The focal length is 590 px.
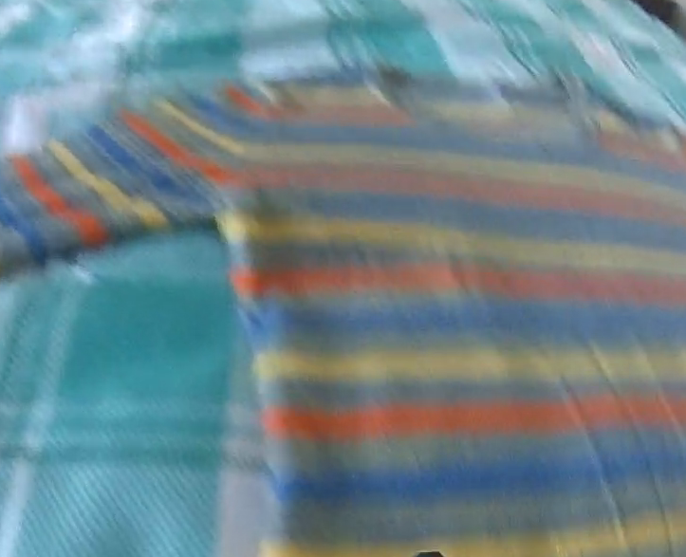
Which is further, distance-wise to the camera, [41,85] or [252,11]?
[252,11]

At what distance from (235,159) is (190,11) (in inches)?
12.85

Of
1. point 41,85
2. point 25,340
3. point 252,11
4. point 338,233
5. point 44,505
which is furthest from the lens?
point 252,11

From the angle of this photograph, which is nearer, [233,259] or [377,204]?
[233,259]

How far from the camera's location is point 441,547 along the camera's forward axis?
0.598ft

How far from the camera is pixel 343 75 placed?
0.444m

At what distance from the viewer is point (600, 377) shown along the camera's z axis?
0.250m

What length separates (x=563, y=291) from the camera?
0.954 feet

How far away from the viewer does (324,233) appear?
0.296 metres

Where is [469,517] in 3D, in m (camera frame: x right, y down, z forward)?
(0.048, 0.081, 0.192)

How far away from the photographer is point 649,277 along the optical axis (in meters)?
0.312

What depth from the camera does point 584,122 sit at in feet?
1.445

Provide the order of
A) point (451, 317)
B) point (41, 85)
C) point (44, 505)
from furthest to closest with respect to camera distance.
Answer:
point (41, 85), point (451, 317), point (44, 505)

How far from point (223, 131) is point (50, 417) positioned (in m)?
0.225

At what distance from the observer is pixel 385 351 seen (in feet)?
0.807

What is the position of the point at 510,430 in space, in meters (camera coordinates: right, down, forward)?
(0.069, 0.056, 0.222)

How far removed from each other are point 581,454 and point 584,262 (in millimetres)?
129

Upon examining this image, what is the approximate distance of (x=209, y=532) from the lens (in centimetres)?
17.9

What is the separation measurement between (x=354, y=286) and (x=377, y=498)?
0.108m

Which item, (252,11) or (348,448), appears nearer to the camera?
(348,448)

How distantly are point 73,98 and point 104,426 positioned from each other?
0.288m

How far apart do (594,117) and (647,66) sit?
27.1 centimetres

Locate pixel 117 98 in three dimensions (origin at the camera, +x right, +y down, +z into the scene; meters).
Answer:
(-0.154, -0.137, 0.391)
